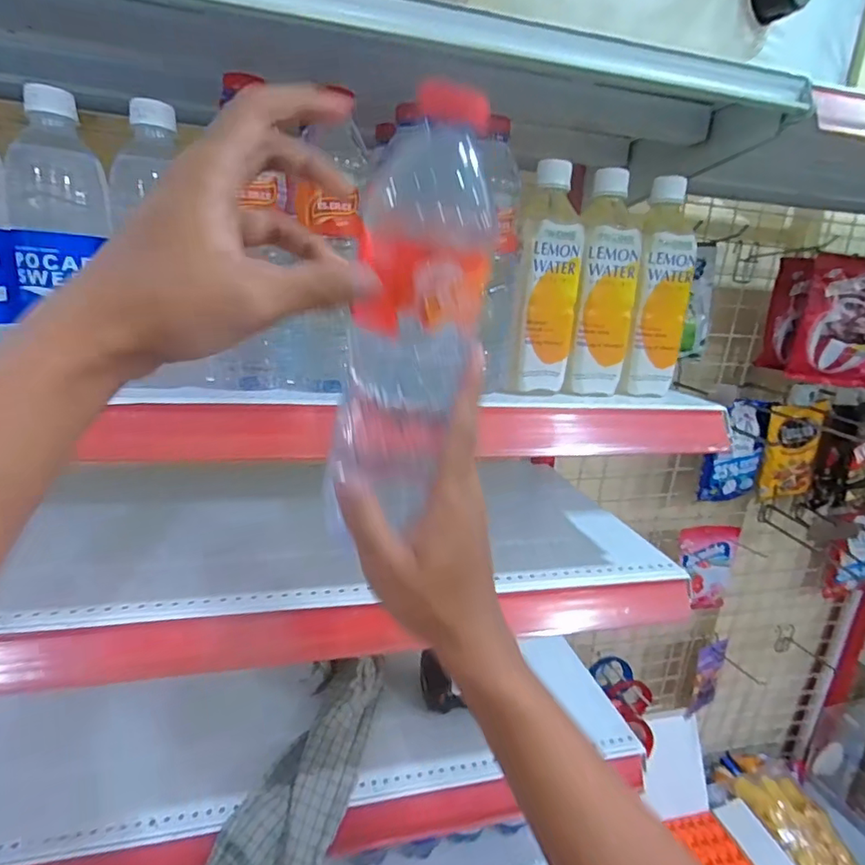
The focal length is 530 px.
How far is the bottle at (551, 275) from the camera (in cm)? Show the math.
Opposite edges: (557, 159), (542, 394)
Actual size ≈ 21.9 cm
Size in the image = √((557 - 542)² + (394 - 159)²) = 235 px
Distance from the camera = focal length · actual size / size in the image = 530 · 21.9 / 235 = 49.4 cm
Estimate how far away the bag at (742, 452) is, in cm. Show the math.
Opposite edges: (743, 399), (724, 501)
Actual size ≈ 19.3 cm
Size in the image = √((743 - 724)² + (501 - 399)²) = 104 px
Distance from the camera = focal length · actual size / size in the image = 530 · 19.3 / 104 = 98.4 cm
